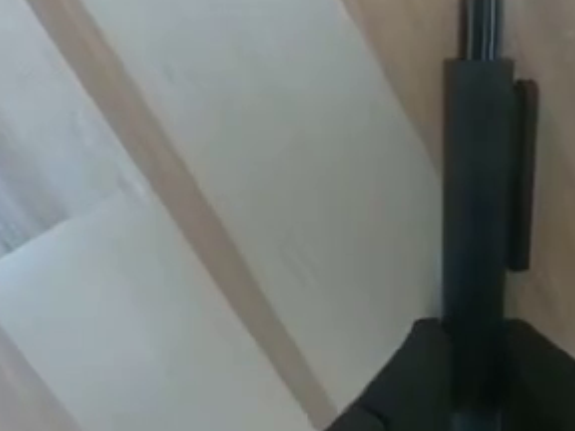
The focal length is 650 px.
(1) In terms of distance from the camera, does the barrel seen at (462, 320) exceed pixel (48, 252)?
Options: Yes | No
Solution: No
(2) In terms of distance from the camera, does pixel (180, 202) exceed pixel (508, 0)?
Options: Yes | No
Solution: Yes
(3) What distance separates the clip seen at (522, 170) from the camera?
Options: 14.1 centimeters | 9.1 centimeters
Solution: 9.1 centimeters
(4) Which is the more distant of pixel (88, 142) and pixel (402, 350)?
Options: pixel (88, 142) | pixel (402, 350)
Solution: pixel (88, 142)
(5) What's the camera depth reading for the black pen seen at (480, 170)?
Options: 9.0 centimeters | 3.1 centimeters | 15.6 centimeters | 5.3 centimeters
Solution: 9.0 centimeters
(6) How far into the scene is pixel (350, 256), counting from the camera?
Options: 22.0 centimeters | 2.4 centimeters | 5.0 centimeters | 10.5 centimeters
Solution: 10.5 centimeters
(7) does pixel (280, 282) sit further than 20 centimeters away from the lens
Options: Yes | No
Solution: No
